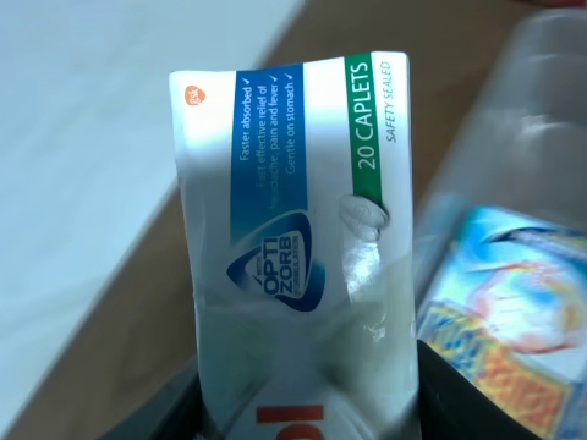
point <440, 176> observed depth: 353 millimeters
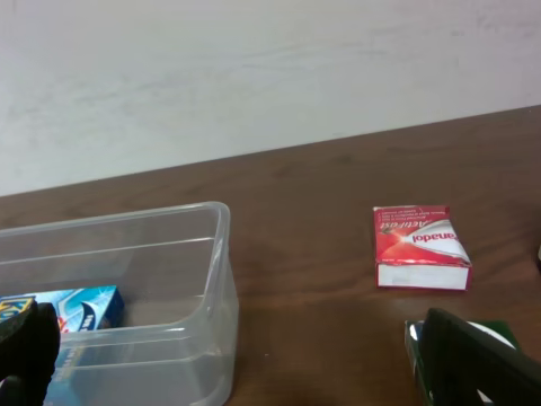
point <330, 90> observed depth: 579 millimeters
